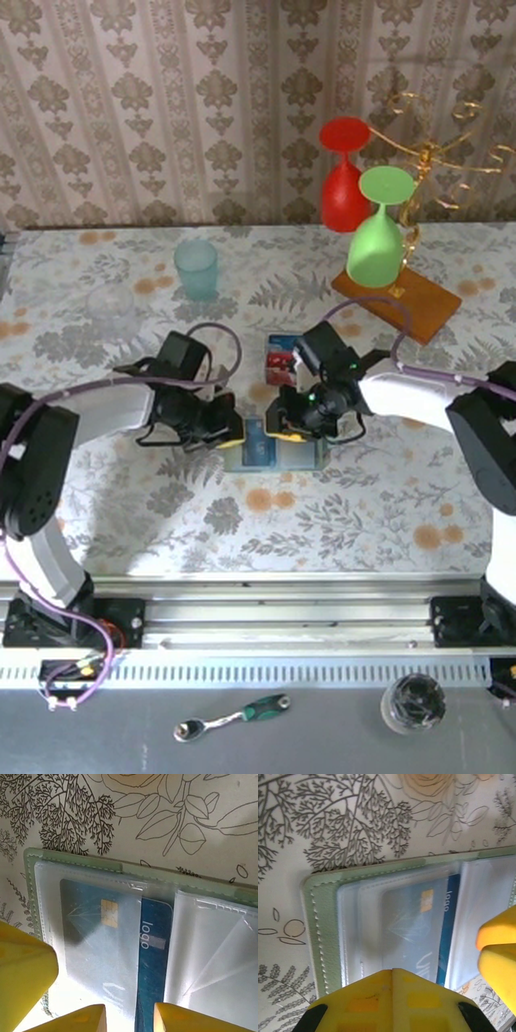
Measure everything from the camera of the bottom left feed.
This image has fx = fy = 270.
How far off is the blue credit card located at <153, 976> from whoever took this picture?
I'd estimate 11.2 cm.

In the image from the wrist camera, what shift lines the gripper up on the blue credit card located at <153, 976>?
Adjust 1.0 cm right and 0.1 cm up.

